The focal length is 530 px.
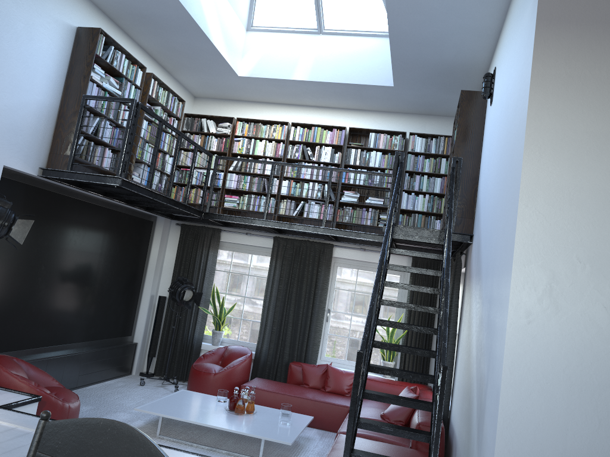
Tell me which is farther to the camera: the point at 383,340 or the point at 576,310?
the point at 383,340

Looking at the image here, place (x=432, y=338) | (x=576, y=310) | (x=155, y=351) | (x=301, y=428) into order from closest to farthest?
1. (x=576, y=310)
2. (x=301, y=428)
3. (x=432, y=338)
4. (x=155, y=351)

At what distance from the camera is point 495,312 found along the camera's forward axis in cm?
347

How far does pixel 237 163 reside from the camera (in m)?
8.22

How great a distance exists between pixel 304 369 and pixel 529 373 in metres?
4.62

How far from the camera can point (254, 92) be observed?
26.9 ft

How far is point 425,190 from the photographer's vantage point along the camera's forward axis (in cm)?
758

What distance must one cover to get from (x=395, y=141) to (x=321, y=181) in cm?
123

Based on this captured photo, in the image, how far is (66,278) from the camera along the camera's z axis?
634cm

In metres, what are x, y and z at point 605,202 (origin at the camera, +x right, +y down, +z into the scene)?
(1.72, -0.03, 3.03)

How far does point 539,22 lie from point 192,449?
15.5 feet

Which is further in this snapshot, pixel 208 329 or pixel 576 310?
pixel 208 329

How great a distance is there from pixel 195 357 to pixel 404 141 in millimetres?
4508

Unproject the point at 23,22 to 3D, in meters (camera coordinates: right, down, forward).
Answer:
(-2.71, -1.78, 5.08)

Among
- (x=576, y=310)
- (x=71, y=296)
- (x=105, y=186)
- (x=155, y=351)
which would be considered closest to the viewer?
(x=576, y=310)

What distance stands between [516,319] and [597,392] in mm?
549

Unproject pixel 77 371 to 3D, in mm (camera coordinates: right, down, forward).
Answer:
(-2867, 2069, 6641)

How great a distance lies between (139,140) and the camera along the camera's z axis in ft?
22.3

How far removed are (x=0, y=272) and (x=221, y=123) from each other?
162 inches

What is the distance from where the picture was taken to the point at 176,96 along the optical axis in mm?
7720

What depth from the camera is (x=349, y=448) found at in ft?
11.5

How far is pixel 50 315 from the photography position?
6145mm

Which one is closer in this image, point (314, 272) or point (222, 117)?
point (314, 272)
